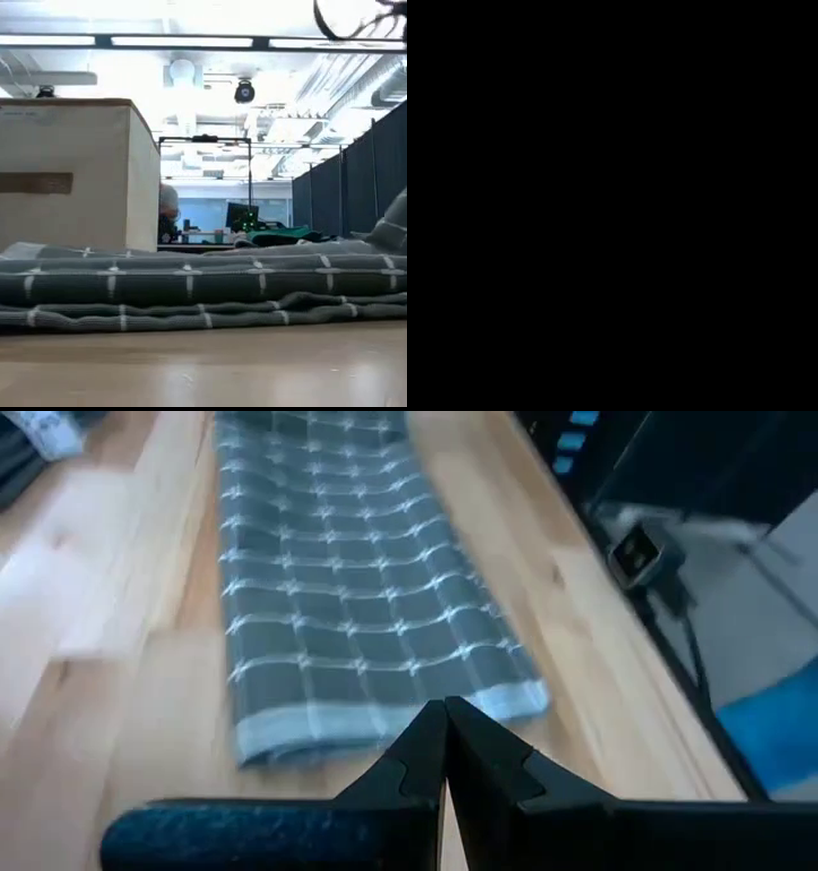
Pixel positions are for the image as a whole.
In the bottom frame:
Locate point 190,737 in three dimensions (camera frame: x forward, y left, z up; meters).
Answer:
(0.211, 0.113, -0.048)

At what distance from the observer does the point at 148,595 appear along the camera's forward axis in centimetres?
25.8

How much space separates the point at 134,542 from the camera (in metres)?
0.282

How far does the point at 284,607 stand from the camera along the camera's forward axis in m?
0.261

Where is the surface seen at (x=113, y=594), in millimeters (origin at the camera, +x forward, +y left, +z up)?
(253, 185, 31)

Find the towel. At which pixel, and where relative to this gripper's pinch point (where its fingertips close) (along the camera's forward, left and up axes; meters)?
(358, 590), offset (0.182, 0.048, 0.057)

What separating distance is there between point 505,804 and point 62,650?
263 millimetres

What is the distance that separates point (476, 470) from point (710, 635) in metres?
1.615

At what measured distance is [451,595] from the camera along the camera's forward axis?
29.7cm

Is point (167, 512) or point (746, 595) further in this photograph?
point (746, 595)

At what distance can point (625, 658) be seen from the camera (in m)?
0.312

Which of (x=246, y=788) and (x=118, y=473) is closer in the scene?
(x=246, y=788)

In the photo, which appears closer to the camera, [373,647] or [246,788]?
[246,788]

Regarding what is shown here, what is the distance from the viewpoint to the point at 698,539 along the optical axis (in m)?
2.059

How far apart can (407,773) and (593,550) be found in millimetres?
389

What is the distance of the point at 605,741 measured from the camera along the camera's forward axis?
262mm

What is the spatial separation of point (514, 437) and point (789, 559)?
2.435 m

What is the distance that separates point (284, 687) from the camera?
0.724 ft
